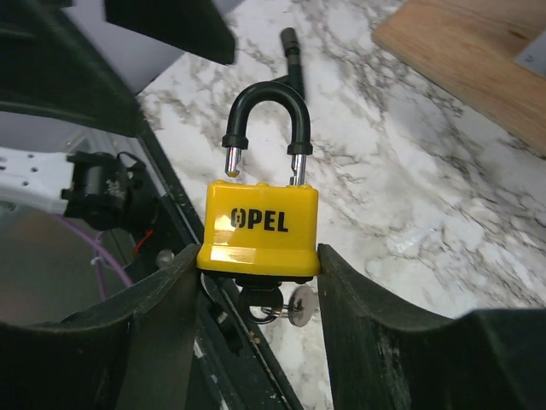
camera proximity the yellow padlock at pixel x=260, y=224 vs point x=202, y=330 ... yellow padlock at pixel x=260, y=224
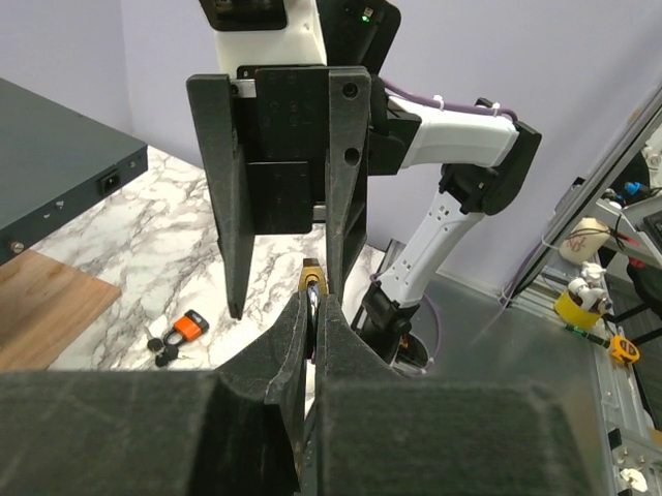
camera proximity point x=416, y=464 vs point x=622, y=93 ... point x=416, y=464
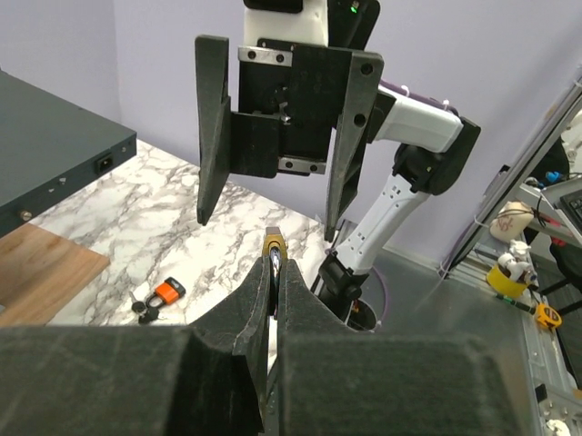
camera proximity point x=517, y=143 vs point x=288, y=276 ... point x=288, y=276
